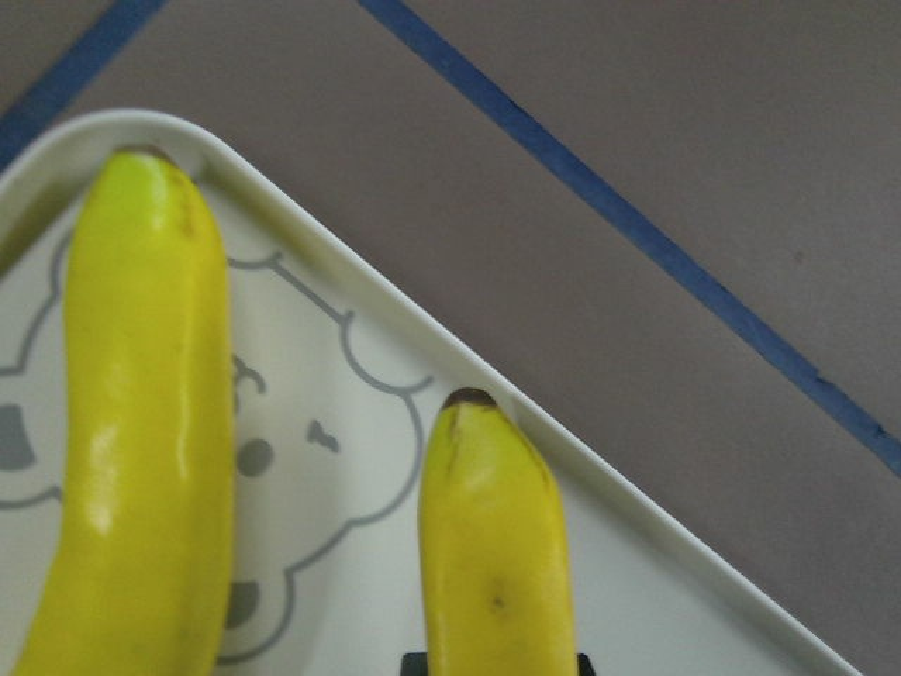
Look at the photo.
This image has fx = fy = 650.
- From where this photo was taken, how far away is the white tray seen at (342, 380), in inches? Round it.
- That's 7 in.
